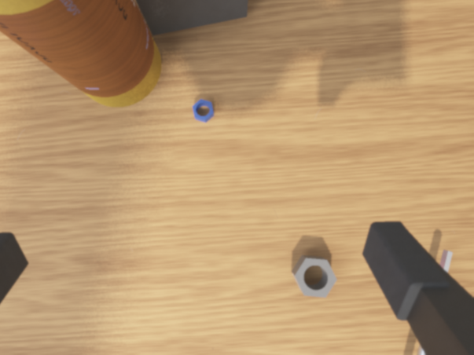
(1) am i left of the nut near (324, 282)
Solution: yep
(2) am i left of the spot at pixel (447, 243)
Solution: yep
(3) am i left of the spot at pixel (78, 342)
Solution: nope
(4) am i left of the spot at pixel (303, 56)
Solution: yep
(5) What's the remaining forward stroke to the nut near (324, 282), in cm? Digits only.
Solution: 2.8
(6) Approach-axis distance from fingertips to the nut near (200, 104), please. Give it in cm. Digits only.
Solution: 8.3
